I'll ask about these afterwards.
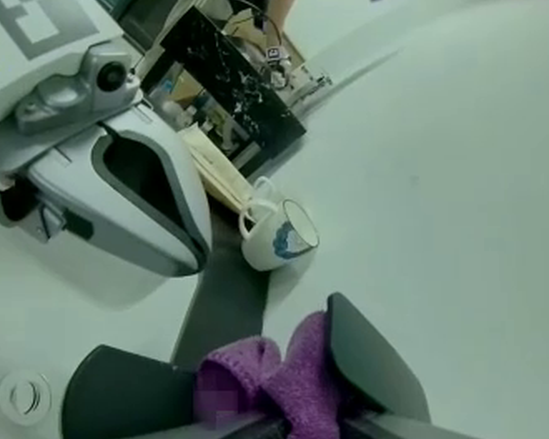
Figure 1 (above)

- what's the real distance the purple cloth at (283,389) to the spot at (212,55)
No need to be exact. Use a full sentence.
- The 3D distance between the purple cloth at (283,389) and the spot at (212,55) comes to 82 centimetres.
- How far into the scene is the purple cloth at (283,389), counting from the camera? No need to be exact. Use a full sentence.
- The purple cloth at (283,389) has a depth from the camera of 9 centimetres.
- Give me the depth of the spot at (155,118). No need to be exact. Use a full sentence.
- The distance from the camera to the spot at (155,118) is 17 centimetres.
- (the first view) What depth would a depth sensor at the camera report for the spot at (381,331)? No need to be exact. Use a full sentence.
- The picture puts the spot at (381,331) at a depth of 19 centimetres.
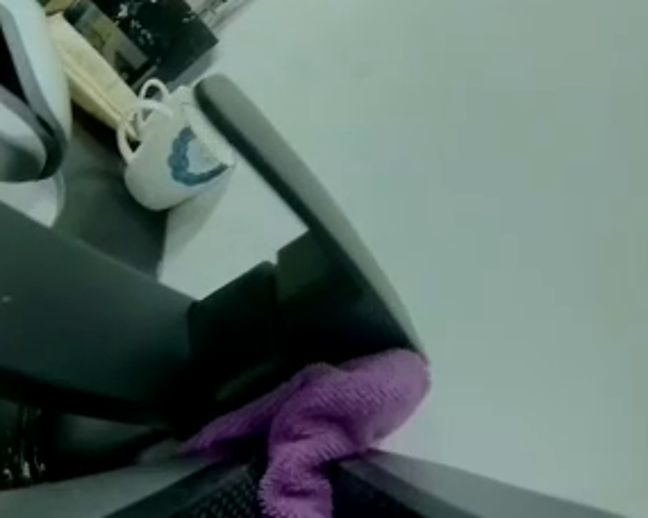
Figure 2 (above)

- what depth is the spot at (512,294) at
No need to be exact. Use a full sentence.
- The camera is separated from the spot at (512,294) by 14 centimetres.
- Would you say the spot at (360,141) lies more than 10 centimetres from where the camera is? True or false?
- true
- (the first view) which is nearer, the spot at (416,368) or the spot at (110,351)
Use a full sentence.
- The spot at (416,368) and the spot at (110,351) differ in depth, and the closer of them is the spot at (110,351).
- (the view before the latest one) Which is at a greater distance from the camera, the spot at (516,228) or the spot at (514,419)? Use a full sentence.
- Between the spot at (516,228) and the spot at (514,419), the one lying at greater depth is the spot at (516,228).
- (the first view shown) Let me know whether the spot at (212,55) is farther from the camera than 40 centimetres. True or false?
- true
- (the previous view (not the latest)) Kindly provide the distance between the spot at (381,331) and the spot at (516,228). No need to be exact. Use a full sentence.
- The Euclidean distance from the spot at (381,331) to the spot at (516,228) measures 15 centimetres.
